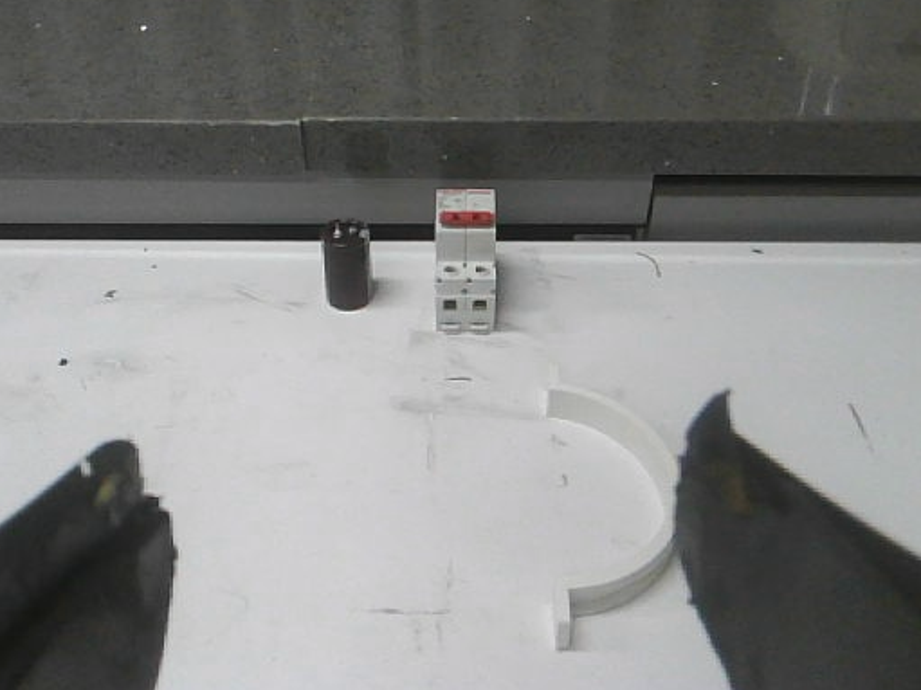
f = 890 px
Q1. In the real world, how wide is the breaker near <465, 211>?
(A) 3 centimetres
(B) 6 centimetres
A1. (A)

Q2. Length of the breaker near <465, 211>?
(A) 34 centimetres
(B) 17 centimetres
(C) 8 centimetres
(D) 69 centimetres
A2. (C)

Q3. camera to the breaker near <465, 211> distance pls
(A) 51 centimetres
(B) 102 centimetres
(C) 205 centimetres
(D) 410 centimetres
A3. (A)

